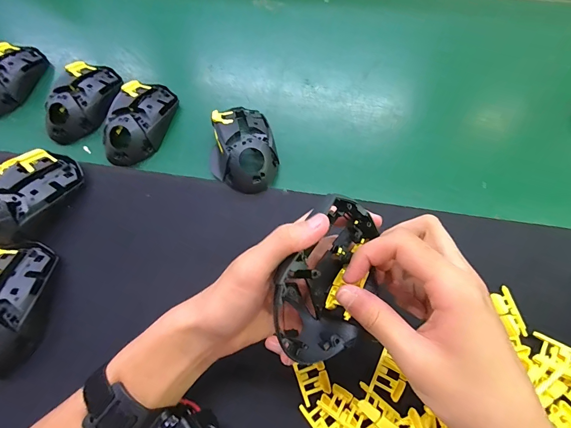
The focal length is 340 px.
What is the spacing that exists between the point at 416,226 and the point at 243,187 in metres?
0.188

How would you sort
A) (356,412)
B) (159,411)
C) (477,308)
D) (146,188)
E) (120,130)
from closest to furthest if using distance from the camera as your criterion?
(477,308) < (159,411) < (356,412) < (146,188) < (120,130)

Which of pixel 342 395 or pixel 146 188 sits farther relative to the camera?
pixel 146 188

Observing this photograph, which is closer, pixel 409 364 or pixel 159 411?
pixel 409 364

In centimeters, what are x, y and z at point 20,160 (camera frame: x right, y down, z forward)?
(-27.9, -5.7, 35.1)

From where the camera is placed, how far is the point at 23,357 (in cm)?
30.3

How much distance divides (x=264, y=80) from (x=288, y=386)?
367mm

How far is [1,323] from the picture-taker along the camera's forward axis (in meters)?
0.294

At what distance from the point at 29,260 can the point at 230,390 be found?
0.745ft

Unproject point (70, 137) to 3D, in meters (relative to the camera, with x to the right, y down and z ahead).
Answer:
(-0.262, -0.093, 0.406)

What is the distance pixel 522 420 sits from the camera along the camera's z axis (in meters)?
0.178

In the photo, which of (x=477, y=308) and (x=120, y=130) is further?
(x=120, y=130)

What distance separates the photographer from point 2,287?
29.8cm

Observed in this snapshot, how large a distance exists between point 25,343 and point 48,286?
0.053 m

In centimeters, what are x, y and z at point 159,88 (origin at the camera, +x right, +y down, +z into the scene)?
(-16.0, -16.0, 42.3)

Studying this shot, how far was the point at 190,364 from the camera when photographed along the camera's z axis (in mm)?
243

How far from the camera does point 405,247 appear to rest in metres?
0.208

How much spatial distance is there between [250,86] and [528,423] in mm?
422

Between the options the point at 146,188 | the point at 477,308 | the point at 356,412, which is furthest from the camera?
the point at 146,188

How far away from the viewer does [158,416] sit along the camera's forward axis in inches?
9.52

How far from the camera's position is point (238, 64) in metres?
0.468

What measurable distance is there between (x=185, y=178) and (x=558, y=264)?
1.304 feet

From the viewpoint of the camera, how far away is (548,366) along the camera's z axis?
0.276 metres
